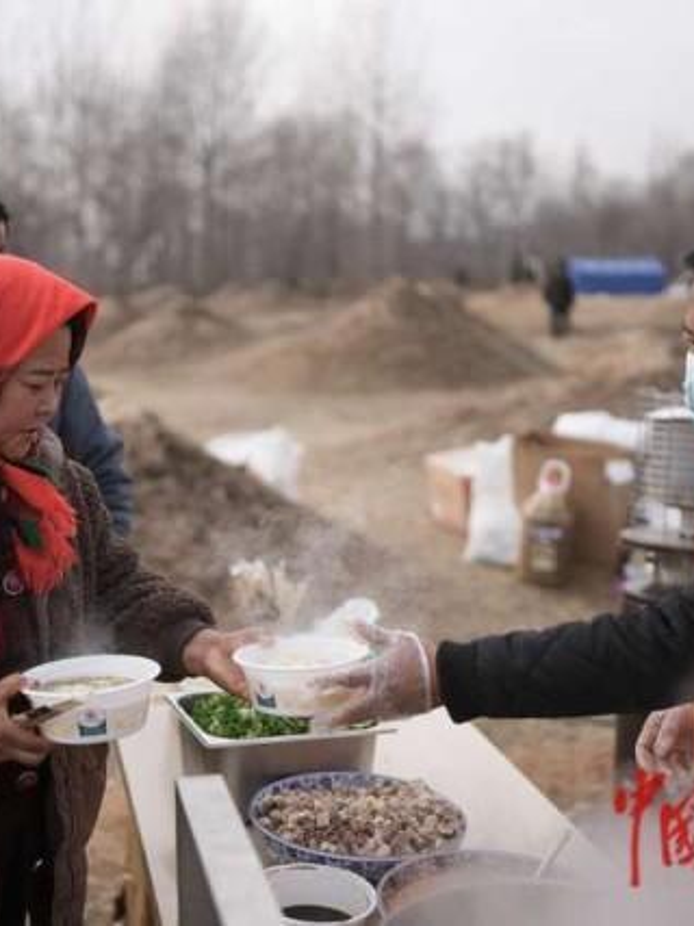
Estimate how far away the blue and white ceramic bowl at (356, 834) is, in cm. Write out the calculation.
Opposite edges: (249, 805), (458, 843)
Real size ≈ 36.8 cm
Size in pixels = √((458 - 249)² + (843 - 805)²) = 212 px
Focal length ≈ 1120 px
Distance = focal length · real size / size in pixels = 1120 · 36.8 / 212 = 194.4 cm
